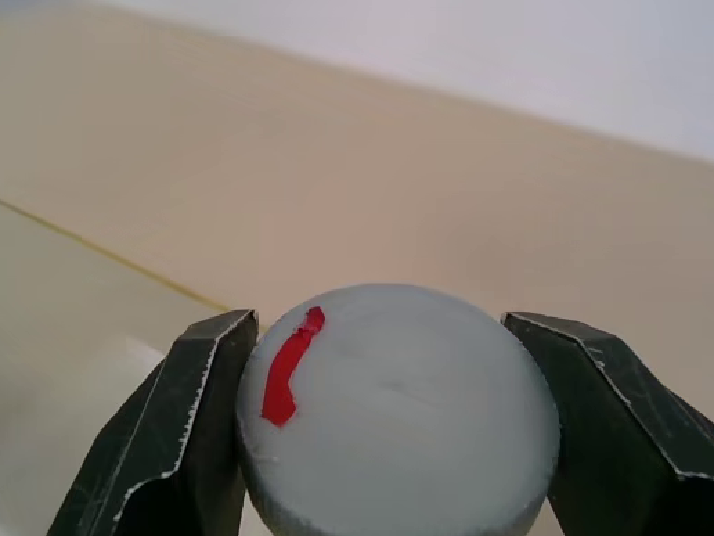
| pixel of the round grey lid | (397, 424) |
